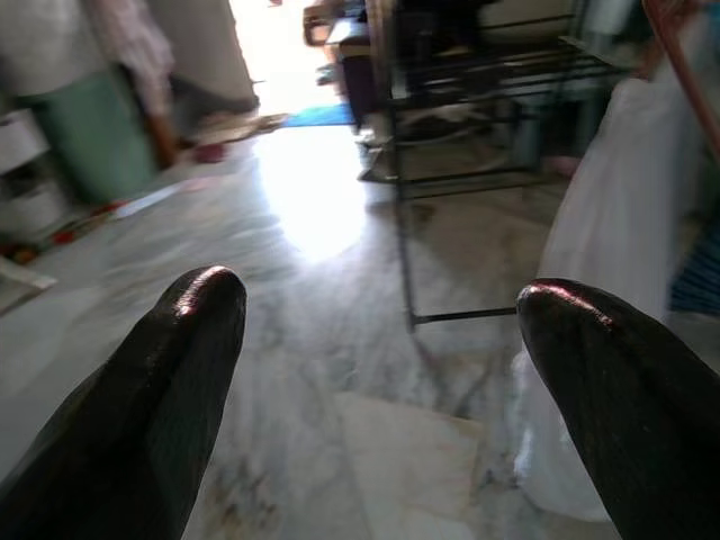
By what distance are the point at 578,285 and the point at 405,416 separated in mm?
944

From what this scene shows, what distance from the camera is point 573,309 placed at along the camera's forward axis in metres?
0.083

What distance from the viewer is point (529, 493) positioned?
0.834m

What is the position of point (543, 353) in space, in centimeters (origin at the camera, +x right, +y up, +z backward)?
(3.7, -1.7, -9.4)

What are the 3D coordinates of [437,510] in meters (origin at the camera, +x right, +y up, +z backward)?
(0.132, -0.440, -0.832)

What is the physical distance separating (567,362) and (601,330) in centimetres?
1.3

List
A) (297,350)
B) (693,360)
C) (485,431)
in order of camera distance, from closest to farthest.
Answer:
(693,360), (485,431), (297,350)

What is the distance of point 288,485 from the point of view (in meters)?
0.897

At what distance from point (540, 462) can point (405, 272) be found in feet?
1.650

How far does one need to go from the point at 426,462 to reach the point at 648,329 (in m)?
0.908

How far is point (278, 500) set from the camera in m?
0.879

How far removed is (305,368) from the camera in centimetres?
112.5

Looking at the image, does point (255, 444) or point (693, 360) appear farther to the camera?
point (255, 444)

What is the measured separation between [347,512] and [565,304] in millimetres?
883

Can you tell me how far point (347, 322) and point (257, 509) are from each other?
508 mm

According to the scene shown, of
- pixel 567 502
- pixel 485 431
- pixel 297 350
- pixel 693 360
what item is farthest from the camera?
pixel 297 350

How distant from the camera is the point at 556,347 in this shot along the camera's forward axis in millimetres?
88

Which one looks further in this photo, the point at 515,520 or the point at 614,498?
the point at 515,520

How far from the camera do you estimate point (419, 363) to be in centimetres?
108.9

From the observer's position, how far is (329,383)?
107.9 centimetres

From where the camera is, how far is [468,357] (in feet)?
3.557

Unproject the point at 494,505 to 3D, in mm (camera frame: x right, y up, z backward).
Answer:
(235, -428, -826)

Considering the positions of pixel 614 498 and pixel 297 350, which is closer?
pixel 614 498
